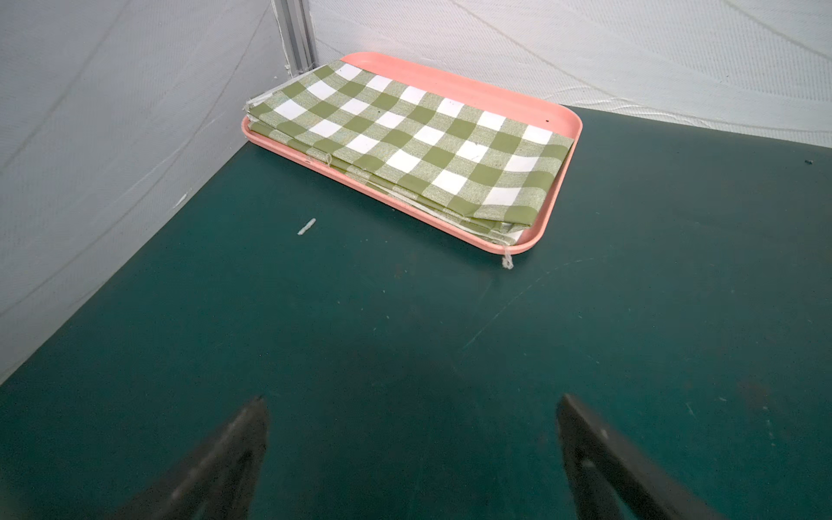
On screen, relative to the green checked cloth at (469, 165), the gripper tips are lower.
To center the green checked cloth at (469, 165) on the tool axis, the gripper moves 1.9 inches right and 1.5 inches up.
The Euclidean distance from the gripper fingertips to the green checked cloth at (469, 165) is 8.0 inches.
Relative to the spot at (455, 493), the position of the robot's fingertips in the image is higher.
